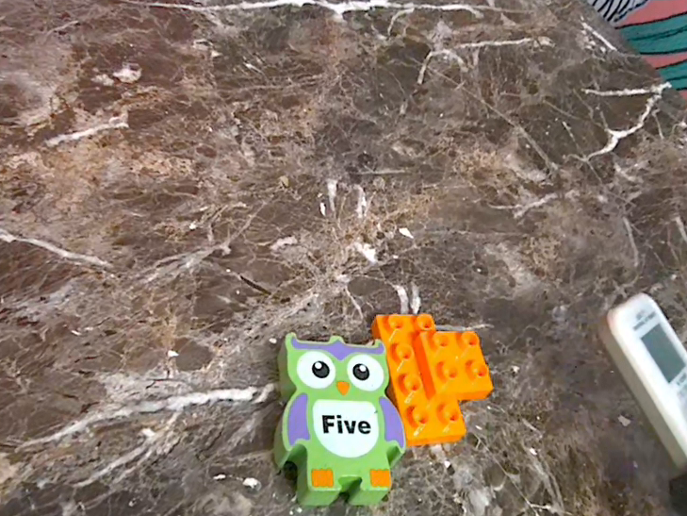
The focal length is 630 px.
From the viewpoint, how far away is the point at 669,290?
1.355ft

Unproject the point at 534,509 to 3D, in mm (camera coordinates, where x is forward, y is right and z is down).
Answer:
(287, 92, 113)

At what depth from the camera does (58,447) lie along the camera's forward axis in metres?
0.247

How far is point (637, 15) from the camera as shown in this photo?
2.169 feet

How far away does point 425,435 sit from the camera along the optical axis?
0.285 meters

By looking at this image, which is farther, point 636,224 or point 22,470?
point 636,224

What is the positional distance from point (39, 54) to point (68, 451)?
8.54 inches

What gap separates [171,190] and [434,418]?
6.81 inches

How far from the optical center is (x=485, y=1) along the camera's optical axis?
1.842 feet

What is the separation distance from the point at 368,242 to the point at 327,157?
2.42 inches

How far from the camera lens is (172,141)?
1.182 feet

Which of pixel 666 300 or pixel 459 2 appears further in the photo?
pixel 459 2

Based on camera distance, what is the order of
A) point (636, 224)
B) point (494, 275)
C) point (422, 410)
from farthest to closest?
1. point (636, 224)
2. point (494, 275)
3. point (422, 410)

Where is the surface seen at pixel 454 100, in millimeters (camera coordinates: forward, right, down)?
(464, 81, -101)

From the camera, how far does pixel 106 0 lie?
0.413m

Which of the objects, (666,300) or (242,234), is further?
(666,300)

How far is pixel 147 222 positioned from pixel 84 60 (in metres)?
0.110

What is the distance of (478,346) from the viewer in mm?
310

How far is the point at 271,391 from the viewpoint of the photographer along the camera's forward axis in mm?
287

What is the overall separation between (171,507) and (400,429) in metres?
0.099

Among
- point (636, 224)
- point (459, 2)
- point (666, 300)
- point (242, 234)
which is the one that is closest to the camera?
point (242, 234)

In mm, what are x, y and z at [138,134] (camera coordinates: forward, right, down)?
(356, -108, -58)

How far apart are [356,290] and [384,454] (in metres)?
0.096
